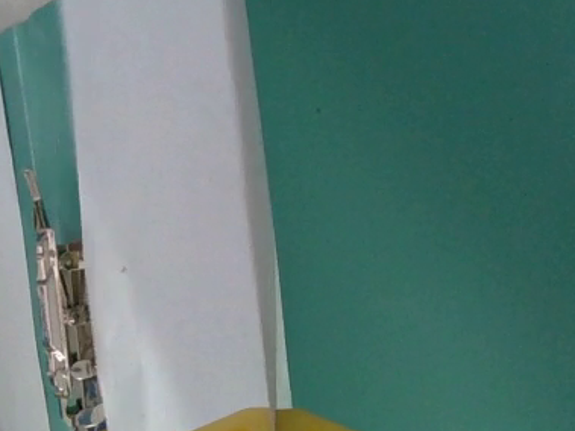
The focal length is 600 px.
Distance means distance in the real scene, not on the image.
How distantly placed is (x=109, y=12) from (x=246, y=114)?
0.08 m

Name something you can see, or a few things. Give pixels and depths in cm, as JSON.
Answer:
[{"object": "open green folder", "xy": [455, 242], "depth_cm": 14.1}, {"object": "metal clip", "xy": [61, 348], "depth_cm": 25.0}]

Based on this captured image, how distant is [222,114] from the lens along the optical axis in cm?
18.9

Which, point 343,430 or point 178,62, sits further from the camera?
point 178,62

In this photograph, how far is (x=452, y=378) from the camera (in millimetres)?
144

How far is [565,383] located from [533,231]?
0.108 feet

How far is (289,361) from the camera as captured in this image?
0.591 ft

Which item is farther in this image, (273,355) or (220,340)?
(220,340)

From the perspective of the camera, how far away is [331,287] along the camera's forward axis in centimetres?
16.7

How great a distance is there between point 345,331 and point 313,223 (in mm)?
31

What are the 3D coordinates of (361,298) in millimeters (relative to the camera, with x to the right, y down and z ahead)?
(20, 22, 160)

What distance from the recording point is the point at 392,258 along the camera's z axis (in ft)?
0.50

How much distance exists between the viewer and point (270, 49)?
173 millimetres

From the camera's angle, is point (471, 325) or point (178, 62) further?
point (178, 62)

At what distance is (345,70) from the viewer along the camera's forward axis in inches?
6.19

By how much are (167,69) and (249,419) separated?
149mm

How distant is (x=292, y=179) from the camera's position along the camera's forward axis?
173 millimetres

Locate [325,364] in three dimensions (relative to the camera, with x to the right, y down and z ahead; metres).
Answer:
(0.011, 0.043, 0.171)
